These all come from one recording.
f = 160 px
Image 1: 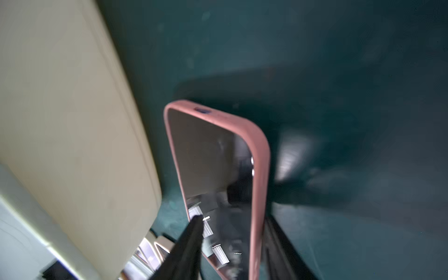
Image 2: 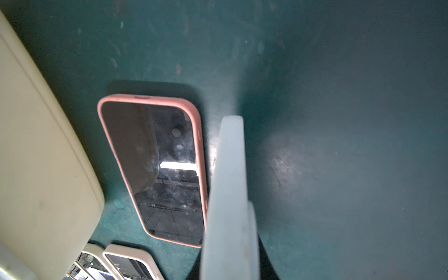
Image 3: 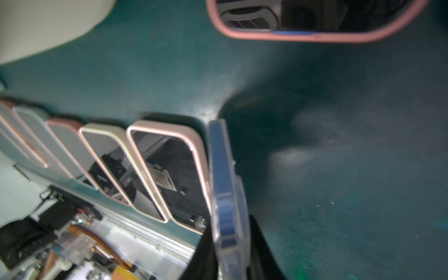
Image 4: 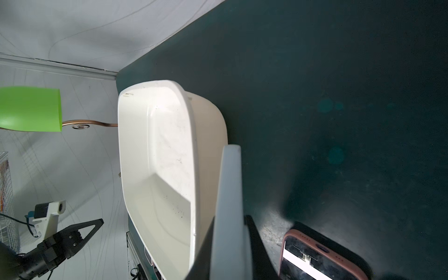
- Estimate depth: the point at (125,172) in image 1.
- 11.4 cm
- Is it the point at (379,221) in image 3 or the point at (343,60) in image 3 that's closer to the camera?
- The point at (343,60) in image 3
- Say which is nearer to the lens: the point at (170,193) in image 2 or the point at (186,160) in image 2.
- The point at (186,160) in image 2
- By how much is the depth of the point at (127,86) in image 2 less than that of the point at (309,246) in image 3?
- 4.8 cm
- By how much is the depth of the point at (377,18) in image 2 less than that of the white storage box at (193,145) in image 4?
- 8.9 cm
